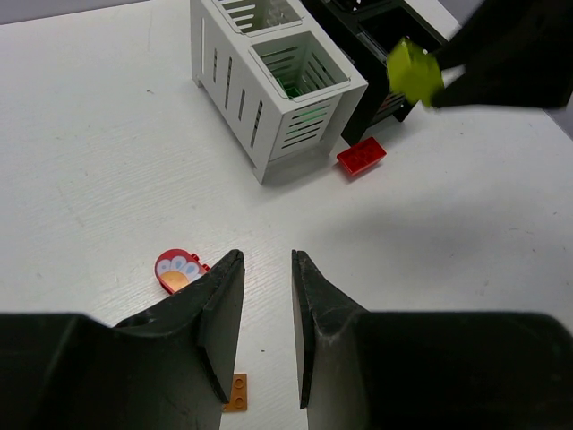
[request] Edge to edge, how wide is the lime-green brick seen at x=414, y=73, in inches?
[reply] 1.3
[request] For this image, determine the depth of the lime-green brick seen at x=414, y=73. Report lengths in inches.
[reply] 10.1
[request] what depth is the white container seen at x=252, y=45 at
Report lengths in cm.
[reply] 34.7
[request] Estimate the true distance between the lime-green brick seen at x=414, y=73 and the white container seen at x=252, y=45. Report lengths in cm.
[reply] 17.0
